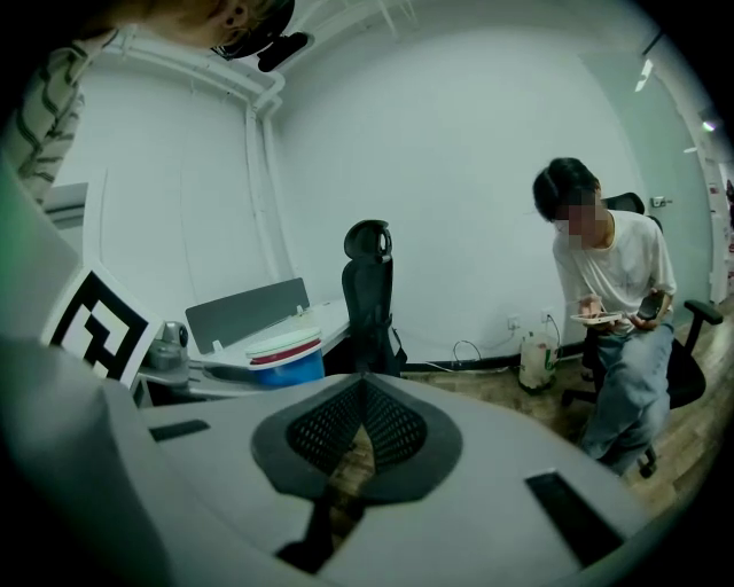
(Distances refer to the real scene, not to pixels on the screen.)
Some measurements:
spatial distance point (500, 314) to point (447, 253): 559 millimetres
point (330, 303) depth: 1334 millimetres
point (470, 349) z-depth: 1138 millimetres
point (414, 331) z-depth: 1271 millimetres
